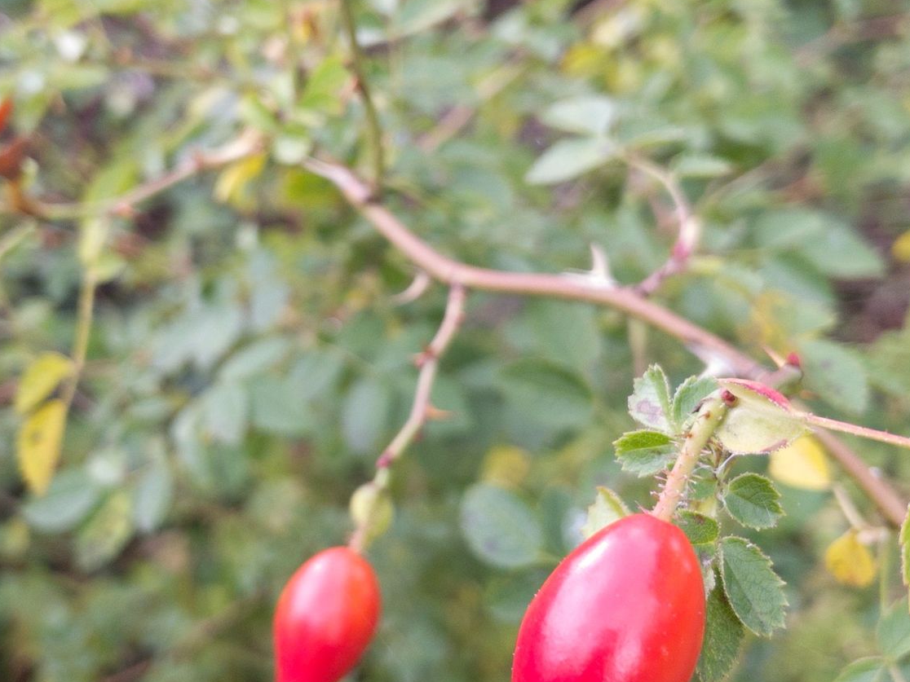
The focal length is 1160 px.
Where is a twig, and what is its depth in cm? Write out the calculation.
Position in the image: (594, 297)
Endpoints: (306, 165), (903, 503)
Size in pixels = sqrt((903 - 306)**2 + (503 - 165)**2) = 686 px
True size ~ 8.2 cm
Depth = focal length * true size / size in pixels = 1160 * 8.2 / 686 = 13.9 cm
